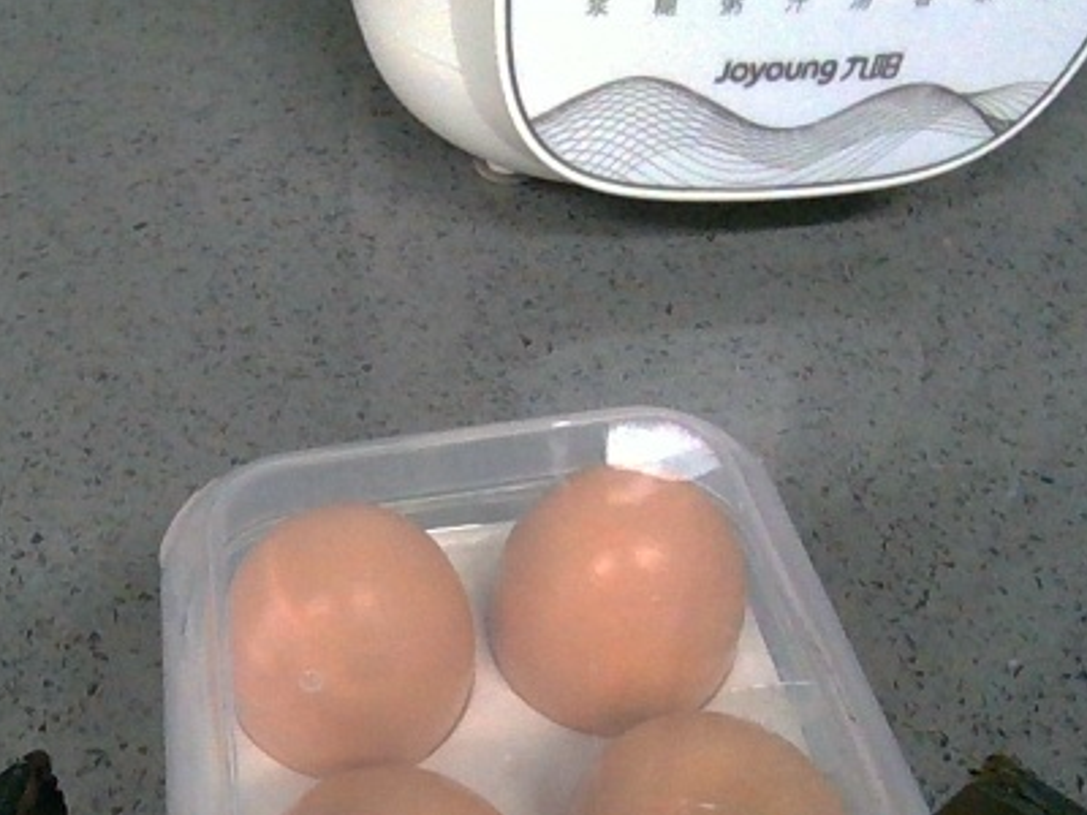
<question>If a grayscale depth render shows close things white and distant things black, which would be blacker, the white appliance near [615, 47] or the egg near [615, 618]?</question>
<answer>The white appliance.</answer>
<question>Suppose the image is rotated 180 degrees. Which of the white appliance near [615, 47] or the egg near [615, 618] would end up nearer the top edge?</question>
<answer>The egg.</answer>
